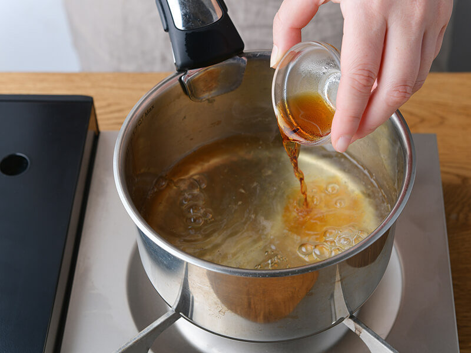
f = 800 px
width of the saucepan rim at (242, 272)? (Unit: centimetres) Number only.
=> 14.2
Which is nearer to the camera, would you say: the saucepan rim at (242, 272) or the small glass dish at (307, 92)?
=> saucepan rim
